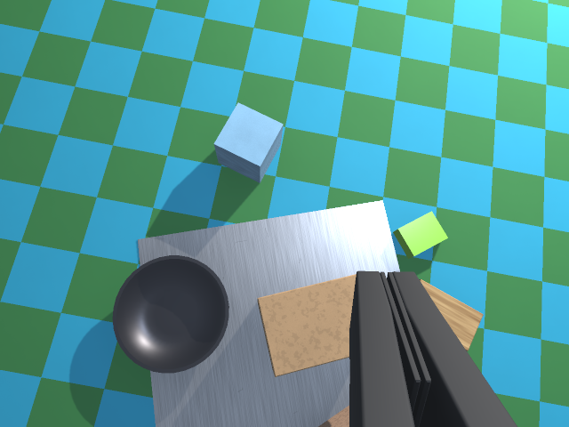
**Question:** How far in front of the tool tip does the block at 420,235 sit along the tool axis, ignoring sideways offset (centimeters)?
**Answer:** 23.2

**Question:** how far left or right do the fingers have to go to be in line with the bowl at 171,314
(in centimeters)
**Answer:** 13.0 left

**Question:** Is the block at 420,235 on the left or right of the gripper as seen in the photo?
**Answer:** right

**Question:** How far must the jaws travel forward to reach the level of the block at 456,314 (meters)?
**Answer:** 0.177

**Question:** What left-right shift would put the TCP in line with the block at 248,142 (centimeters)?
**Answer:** 6.2 left

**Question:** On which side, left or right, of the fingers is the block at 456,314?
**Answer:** right

